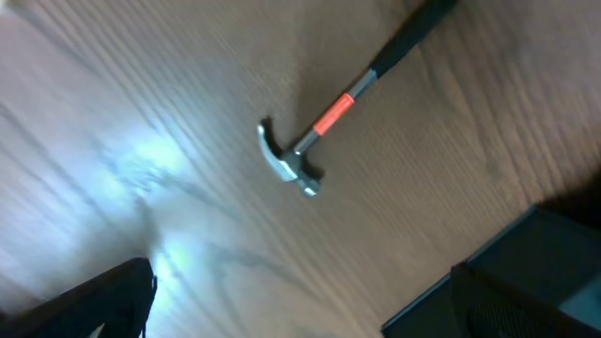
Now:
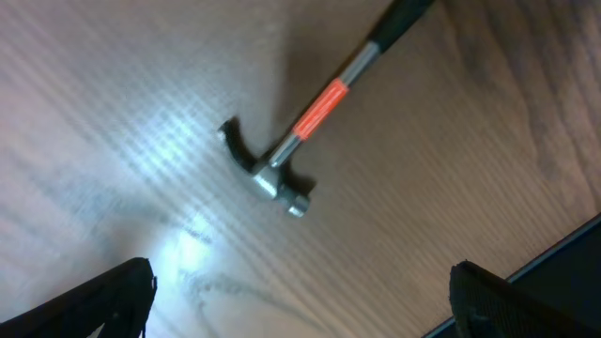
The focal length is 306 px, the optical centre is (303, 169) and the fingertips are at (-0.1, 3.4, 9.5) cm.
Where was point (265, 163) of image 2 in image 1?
[290, 152]
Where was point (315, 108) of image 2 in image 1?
[331, 112]
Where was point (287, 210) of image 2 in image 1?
[303, 190]
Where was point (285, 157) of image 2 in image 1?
[306, 148]
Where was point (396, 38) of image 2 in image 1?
[388, 69]
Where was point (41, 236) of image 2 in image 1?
[95, 205]
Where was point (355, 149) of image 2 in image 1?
[356, 147]
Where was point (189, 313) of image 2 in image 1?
[210, 282]
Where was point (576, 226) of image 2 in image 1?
[514, 217]
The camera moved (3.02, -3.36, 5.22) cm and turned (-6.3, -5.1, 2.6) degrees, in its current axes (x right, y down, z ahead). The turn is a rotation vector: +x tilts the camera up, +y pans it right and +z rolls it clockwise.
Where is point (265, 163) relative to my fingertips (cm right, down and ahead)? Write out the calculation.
Same point in image 1: (290, 152)
Lens distortion: small
With the camera's turn undone = (290, 152) rotated by (6.3, 5.1, -2.6) degrees = (316, 118)
Disparity in x = 316 - 265 = 51 px
Pixels from centre = 316 - 303 = 13 px
Depth = (focal length * move right - pixels from centre * move ahead) / disparity = (306 * 3.02 - 13 * 5.22) / 51 = (924.12 - 67.86) / 51 = 856.26 / 51 = 16.8 cm
Right of the camera = (x - centre x) * depth / focal length = (265 - 303) * 16.8 / 306 = -2.1 cm
Down from the camera = (y - centre y) * depth / focal length = (163 - 169) * 16.8 / 306 = -0.3 cm
From the fingertips = (right, down, depth) - fingertips = (-2.1, -0.3, 16.8) - (-0.1, 3.4, 9.5) = (-2.0, -3.7, 7.3) cm
Between the fingers? no
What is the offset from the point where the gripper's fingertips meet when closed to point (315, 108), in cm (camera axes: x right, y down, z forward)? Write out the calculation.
Same point in image 1: (331, 112)
Lens distortion: small
With the camera's turn undone = (331, 112) rotated by (6.3, 5.1, -2.6) degrees = (356, 73)
Disparity in x = 356 - 315 = 41 px
Pixels from centre = 356 - 303 = 53 px
Depth = (focal length * move right - pixels from centre * move ahead) / disparity = (306 * 3.02 - 53 * 5.22) / 41 = (924.12 - 276.66) / 41 = 647.46 / 41 = 15.8 cm
Right of the camera = (x - centre x) * depth / focal length = (315 - 303) * 15.8 / 306 = 0.6 cm
Down from the camera = (y - centre y) * depth / focal length = (108 - 169) * 15.8 / 306 = -3.1 cm
From the fingertips = (right, down, depth) - fingertips = (0.6, -3.1, 15.8) - (-0.1, 3.4, 9.5) = (0.7, -6.5, 6.3) cm
Between the fingers? no
